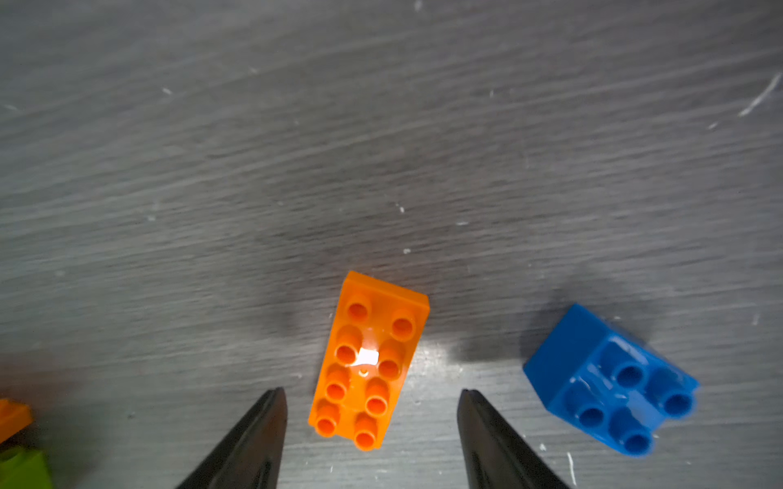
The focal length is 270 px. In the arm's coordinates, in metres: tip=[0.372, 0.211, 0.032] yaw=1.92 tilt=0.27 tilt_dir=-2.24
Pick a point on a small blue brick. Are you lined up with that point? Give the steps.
Small blue brick: pixel (604, 384)
Going straight down, the gripper lands at: (384, 391)
Error right in the image ~ 0.068 m
Error up in the image ~ 0.015 m
Image right, in the arm's axes = (cos(yaw), sin(yaw)) = (cos(1.92), sin(1.92)) = (-0.342, 0.940)
Image up, in the arm's axes = (-sin(yaw), cos(yaw)) = (-0.940, -0.342)
Move = error right * image right + error up * image up = 0.068 * (-0.342, 0.940) + 0.015 * (-0.940, -0.342) = (-0.037, 0.059) m
Target = tip + move = (0.372, 0.211) + (-0.037, 0.059) = (0.335, 0.270) m
Length of the move = sqrt((-0.037)**2 + 0.059**2) = 0.070 m
Lined up (within 0.02 m)? 0.070 >= 0.02, so no
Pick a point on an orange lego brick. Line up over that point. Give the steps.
Orange lego brick: pixel (381, 313)
Going straight down, the gripper lands at: (384, 391)
Error right in the image ~ -0.002 m
Error up in the image ~ 0.027 m
Image right, in the arm's axes = (cos(yaw), sin(yaw)) = (cos(1.92), sin(1.92)) = (-0.342, 0.940)
Image up, in the arm's axes = (-sin(yaw), cos(yaw)) = (-0.940, -0.342)
Move = error right * image right + error up * image up = -0.002 * (-0.342, 0.940) + 0.027 * (-0.940, -0.342) = (-0.025, -0.011) m
Target = tip + move = (0.372, 0.211) + (-0.025, -0.011) = (0.347, 0.200) m
Length of the move = sqrt((-0.025)**2 + (-0.011)**2) = 0.027 m
Lined up before the move (within 0.02 m)? 0.027 >= 0.02, so no
